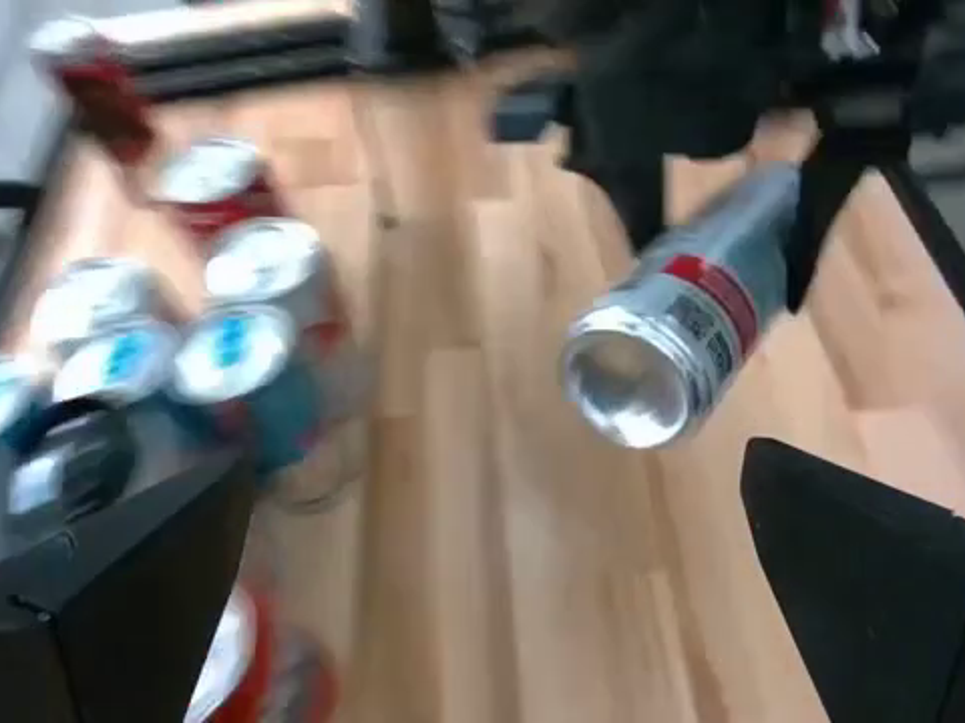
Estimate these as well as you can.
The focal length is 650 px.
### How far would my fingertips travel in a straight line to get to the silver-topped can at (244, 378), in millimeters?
181 mm

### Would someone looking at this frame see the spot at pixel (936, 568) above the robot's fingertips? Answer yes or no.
No

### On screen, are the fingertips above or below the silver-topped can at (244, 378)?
Below

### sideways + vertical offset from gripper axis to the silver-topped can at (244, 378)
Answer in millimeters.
84 mm left and 41 mm down

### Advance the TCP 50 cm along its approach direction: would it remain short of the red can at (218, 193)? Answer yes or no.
No

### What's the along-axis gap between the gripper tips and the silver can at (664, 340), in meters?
0.102 m

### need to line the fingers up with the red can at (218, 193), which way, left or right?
Left

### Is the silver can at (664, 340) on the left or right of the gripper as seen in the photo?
Right

